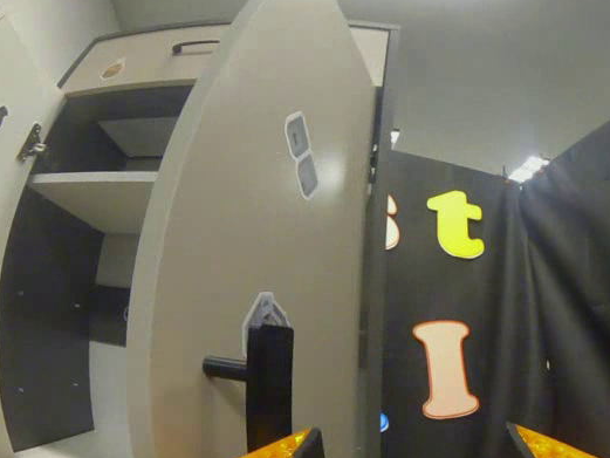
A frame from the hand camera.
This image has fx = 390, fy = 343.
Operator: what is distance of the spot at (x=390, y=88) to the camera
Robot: 45.9 centimeters.
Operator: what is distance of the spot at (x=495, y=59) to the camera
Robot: 145.3 centimeters.
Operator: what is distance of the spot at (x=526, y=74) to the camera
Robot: 143.9 centimeters.
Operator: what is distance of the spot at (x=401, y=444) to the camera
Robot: 79.0 centimeters.
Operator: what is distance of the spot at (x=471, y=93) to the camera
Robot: 158.3 centimeters.
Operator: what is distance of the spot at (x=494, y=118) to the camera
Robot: 162.3 centimeters.
